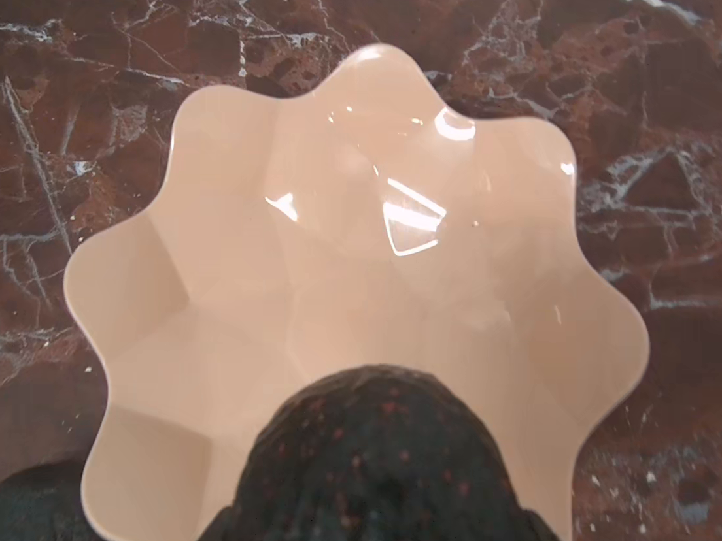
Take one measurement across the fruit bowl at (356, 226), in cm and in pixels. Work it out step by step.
Actual span ≈ 24.6 cm
Opposite edges: (68, 305), (616, 291)
Apparent span = √((616 - 68)² + (305 - 291)²) = 548 px
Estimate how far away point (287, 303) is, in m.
0.26
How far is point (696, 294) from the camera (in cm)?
26.1
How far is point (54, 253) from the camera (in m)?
0.28
